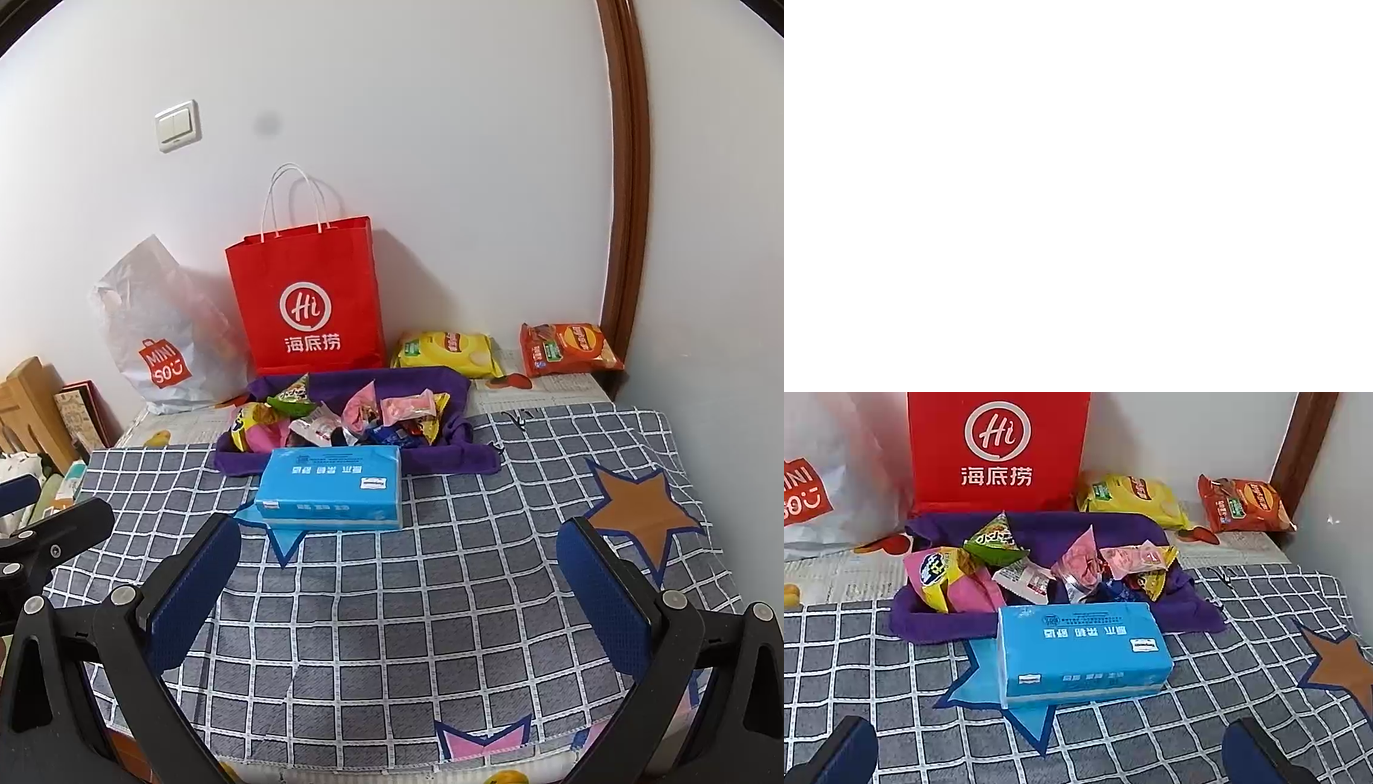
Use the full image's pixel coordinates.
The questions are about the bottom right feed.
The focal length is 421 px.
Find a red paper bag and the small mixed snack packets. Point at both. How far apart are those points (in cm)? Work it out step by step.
Red paper bag: at (1000, 420), depth ≈ 49.2 cm
Small mixed snack packets: at (1029, 572), depth ≈ 48.7 cm
Offset across the image ≈ 19.7 cm
Depth offset = 49.2 − 48.7 = 0.5 cm
Straight-line distance = √(offset across the image² + depth offset²) = √(19.7² + 0.5²) = 19.7 cm
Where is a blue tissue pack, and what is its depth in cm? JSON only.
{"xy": [1081, 650], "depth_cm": 37.3}
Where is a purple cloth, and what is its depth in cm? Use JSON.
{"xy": [1186, 605], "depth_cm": 46.5}
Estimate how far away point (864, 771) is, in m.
0.10
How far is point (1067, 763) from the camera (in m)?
0.35
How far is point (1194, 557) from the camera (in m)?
0.61
